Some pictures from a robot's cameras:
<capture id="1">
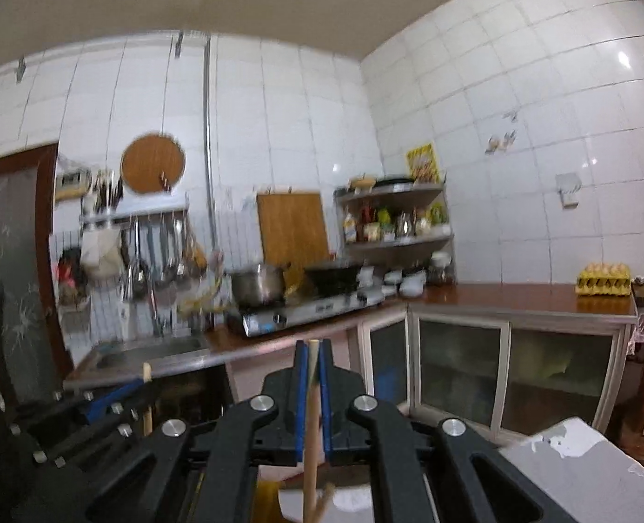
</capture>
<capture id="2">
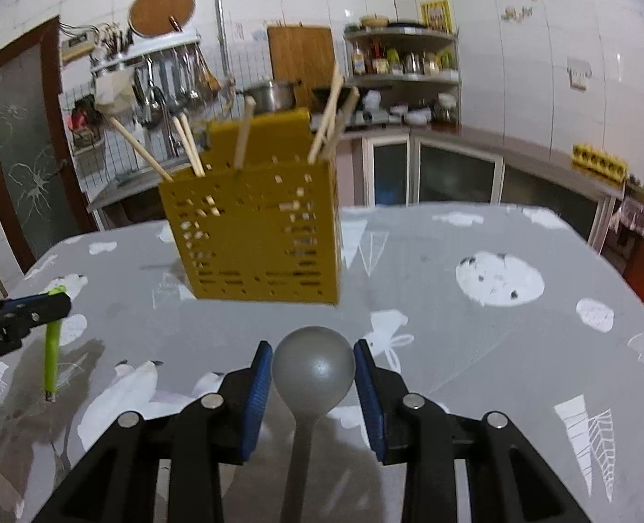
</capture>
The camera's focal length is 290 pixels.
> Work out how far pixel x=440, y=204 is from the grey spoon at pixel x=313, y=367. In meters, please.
0.4
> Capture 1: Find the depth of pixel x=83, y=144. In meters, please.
1.1
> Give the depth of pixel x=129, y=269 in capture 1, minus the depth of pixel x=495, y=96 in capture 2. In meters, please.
-0.3
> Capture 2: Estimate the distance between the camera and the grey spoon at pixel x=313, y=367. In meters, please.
0.1
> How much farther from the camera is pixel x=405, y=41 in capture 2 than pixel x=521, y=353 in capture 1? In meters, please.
0.5
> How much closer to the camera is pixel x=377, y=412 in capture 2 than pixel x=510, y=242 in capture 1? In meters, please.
1.3
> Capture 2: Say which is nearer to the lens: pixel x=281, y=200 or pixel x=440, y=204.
pixel x=281, y=200
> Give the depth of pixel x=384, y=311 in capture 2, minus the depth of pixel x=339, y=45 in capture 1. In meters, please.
-1.6
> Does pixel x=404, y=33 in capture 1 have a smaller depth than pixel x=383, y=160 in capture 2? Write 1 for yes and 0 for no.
0
